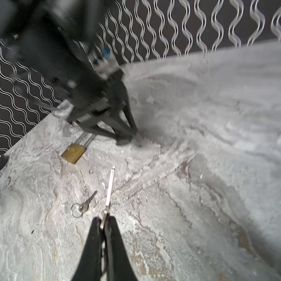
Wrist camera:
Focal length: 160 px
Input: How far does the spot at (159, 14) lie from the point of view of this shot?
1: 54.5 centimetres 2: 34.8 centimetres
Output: 1
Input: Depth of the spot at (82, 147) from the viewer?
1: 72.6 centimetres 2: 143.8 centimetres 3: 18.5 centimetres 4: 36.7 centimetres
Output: 4
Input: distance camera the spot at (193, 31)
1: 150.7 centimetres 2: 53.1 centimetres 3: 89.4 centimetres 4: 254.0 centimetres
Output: 2
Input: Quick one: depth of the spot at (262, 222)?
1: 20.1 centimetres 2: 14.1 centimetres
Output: 1
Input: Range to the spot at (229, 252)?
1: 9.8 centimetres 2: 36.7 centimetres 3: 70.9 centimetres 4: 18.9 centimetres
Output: 4
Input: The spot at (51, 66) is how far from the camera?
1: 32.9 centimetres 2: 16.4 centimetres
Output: 2
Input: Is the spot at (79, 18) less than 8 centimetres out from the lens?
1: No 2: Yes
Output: 1
